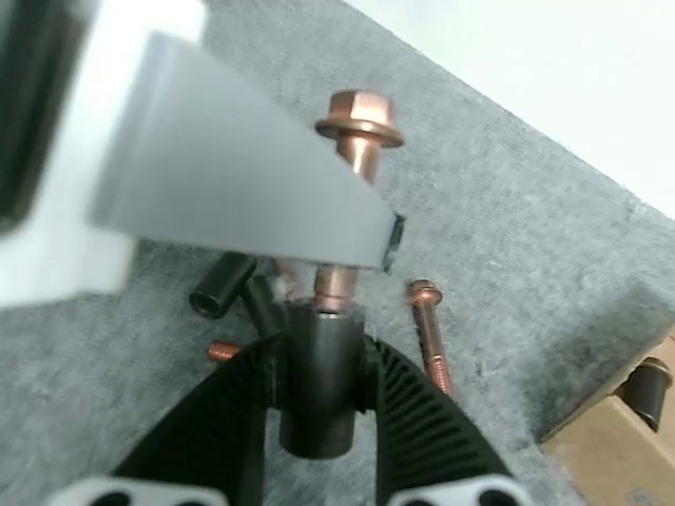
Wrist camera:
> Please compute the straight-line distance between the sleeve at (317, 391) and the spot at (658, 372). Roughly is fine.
0.22 m
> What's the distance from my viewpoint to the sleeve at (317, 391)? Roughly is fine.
0.12 m
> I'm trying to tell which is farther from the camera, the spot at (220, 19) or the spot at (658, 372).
the spot at (220, 19)
